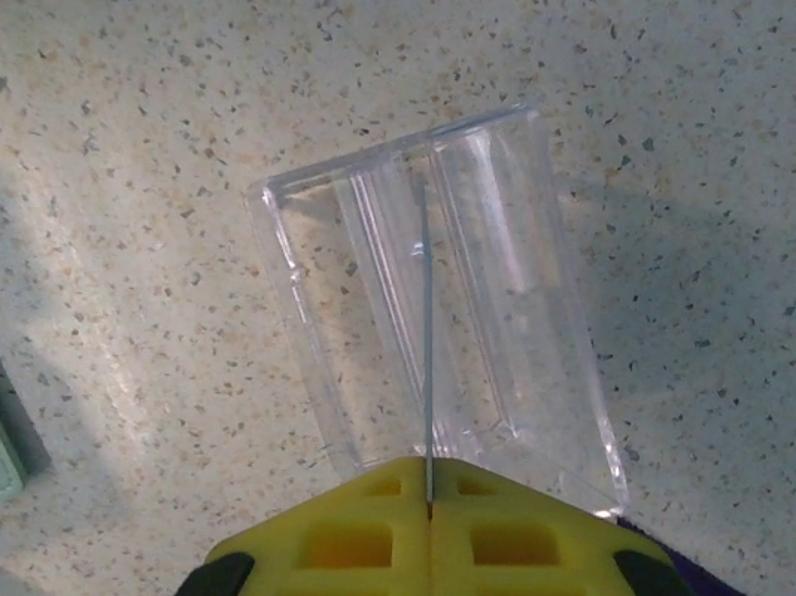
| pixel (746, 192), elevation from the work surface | 0.0 inches. |
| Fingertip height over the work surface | 4.2 inches. |
